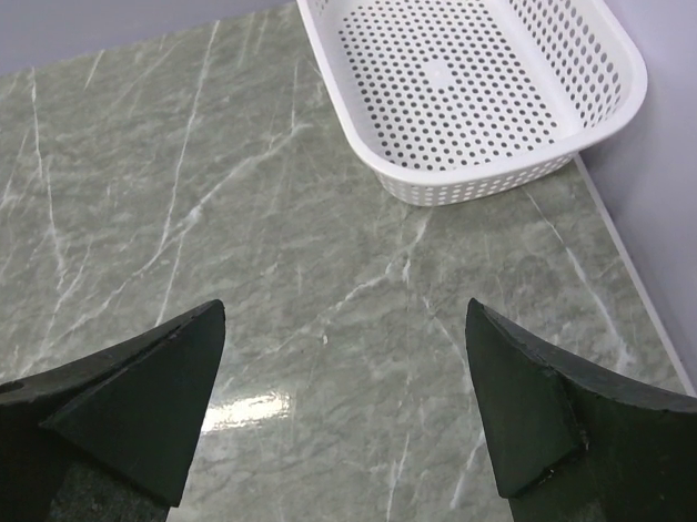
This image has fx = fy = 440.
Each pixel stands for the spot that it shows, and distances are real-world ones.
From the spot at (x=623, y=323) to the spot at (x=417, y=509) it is 8.5 inches.
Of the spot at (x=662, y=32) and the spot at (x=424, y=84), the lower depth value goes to the spot at (x=662, y=32).
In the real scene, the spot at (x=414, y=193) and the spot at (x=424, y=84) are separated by 6.2 inches, point to point.
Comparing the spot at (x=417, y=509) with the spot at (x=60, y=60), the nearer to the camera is the spot at (x=417, y=509).
